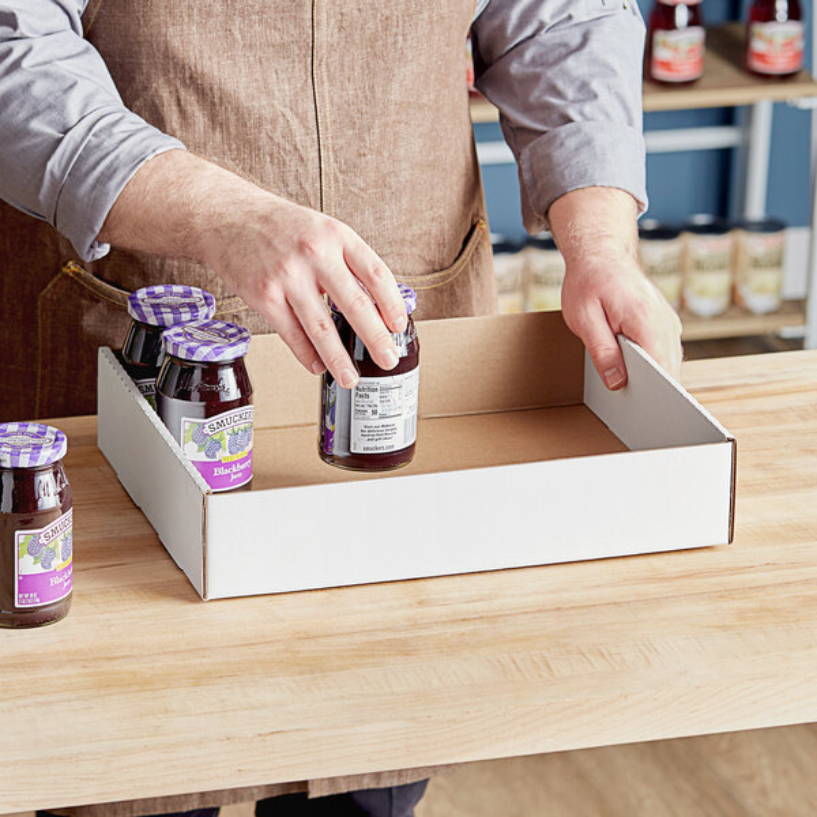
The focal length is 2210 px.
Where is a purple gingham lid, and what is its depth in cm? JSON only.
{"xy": [170, 304], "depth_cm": 167.8}
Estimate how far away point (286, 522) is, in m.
1.49
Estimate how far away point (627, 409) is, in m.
1.75
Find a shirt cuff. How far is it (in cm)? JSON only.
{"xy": [105, 176], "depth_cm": 167.3}
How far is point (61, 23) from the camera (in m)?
1.75
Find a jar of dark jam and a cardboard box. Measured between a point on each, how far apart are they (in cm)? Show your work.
Jar of dark jam: pixel (372, 403), depth ≈ 161.6 cm
Cardboard box: pixel (463, 471), depth ≈ 150.4 cm
Offset across the image ≈ 7.9 cm
Depth offset = 161.6 - 150.4 = 11.2 cm
Straight-line distance = sqrt(offset across the image^2 + depth offset^2) = sqrt(7.9^2 + 11.2^2) = 13.7 cm
